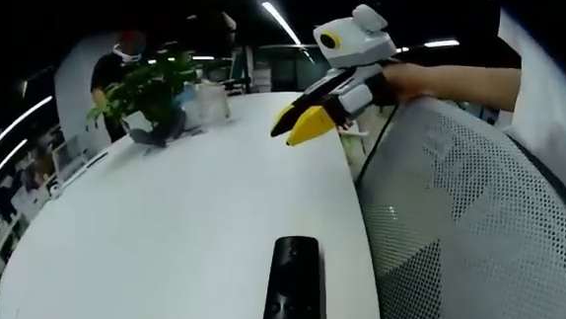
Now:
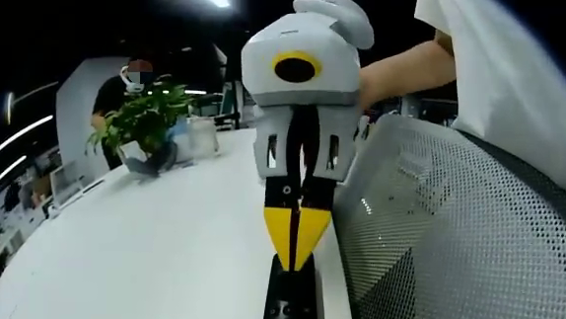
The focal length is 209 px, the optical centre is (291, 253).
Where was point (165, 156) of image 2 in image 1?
[172, 124]
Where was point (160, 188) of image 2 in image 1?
[167, 159]
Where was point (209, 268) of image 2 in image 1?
[227, 254]
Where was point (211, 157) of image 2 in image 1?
[222, 123]
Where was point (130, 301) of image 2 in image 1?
[142, 294]
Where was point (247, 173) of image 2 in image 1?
[260, 140]
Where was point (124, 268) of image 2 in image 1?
[133, 253]
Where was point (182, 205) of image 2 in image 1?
[193, 179]
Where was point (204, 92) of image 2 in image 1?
[212, 57]
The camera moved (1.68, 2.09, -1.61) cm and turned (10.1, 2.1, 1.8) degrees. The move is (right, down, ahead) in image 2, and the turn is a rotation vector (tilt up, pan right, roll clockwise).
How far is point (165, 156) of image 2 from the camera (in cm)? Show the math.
Match in image 1: (172, 124)
Lens distortion: too large to triangulate
Estimated depth ≈ 49.6 cm
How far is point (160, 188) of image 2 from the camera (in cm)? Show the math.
Match in image 1: (167, 159)
Lens distortion: too large to triangulate
Estimated depth ≈ 39.5 cm
